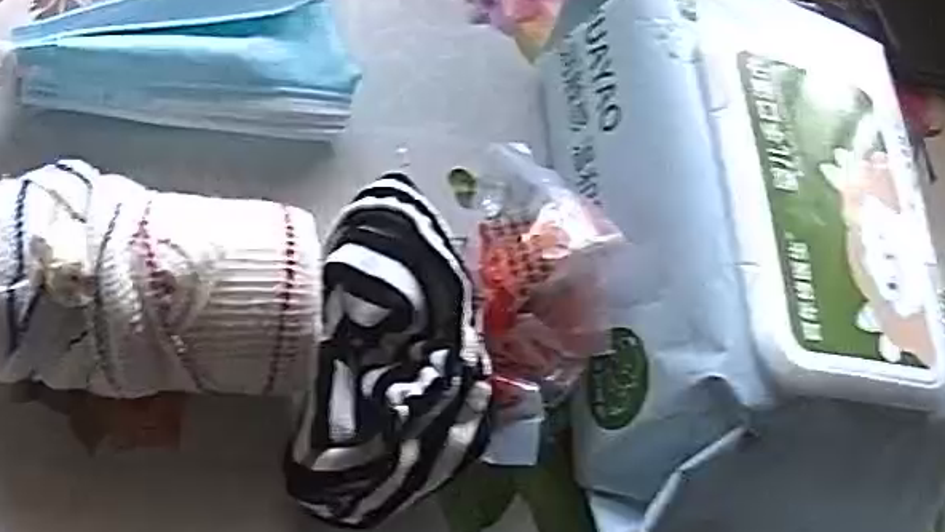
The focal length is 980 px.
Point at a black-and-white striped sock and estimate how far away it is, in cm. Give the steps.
Position in the image: (391, 376)
Edge pixels: (372, 530), (431, 203)
Apparent size = √((431 − 372)² + (530 − 203)²) = 332 px
Actual size ≈ 7.3 cm
Depth = focal length × actual size / apparent size = 980 × 7.3 / 332 = 21.5 cm
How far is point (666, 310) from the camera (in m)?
0.211
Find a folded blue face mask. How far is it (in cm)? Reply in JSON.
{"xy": [189, 53], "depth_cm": 22.2}
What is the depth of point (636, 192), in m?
0.223
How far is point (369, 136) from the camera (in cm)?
25.8
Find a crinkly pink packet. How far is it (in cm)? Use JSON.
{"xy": [540, 283], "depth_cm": 21.4}
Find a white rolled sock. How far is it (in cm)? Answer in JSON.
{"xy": [126, 283], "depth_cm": 18.9}
